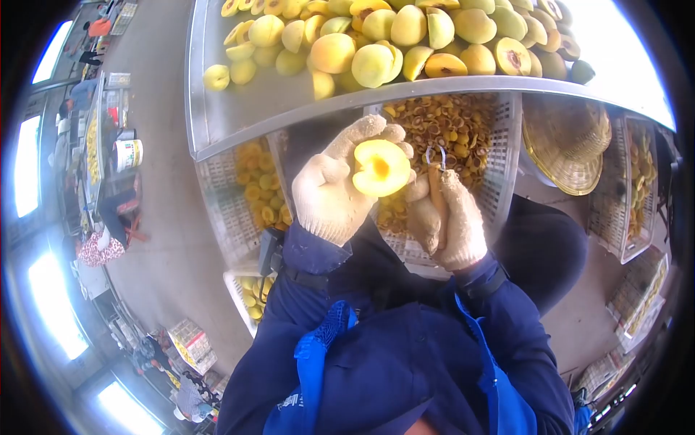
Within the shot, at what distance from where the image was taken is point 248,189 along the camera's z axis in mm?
780

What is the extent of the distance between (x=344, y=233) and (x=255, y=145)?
0.67 metres

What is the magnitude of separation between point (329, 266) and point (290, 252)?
5.4cm

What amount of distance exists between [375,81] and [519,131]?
0.35 metres

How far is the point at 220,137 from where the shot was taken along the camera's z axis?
16.99 inches

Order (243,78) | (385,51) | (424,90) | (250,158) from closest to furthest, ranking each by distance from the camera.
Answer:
(385,51), (424,90), (243,78), (250,158)

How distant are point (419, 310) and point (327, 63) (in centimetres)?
36.5

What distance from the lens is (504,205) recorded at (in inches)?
15.90

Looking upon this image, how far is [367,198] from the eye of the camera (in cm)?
28.2

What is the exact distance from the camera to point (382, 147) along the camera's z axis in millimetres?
248

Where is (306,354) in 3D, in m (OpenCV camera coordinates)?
(-0.046, 0.162, 0.217)

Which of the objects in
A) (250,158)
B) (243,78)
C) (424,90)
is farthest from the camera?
(250,158)

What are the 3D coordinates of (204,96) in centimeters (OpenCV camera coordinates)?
(-35.9, -29.8, 42.2)

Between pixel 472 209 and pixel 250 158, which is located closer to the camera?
pixel 472 209

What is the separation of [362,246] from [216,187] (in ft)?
1.91

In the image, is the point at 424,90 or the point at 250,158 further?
the point at 250,158

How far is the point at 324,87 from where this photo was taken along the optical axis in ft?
0.96

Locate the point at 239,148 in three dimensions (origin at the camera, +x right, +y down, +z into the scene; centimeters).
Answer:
(-44.0, -26.6, 81.2)

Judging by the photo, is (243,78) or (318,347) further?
(243,78)

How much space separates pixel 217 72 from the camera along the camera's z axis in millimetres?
334

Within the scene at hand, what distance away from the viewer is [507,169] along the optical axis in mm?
396

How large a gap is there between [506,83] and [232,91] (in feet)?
1.76

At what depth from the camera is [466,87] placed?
0.24m
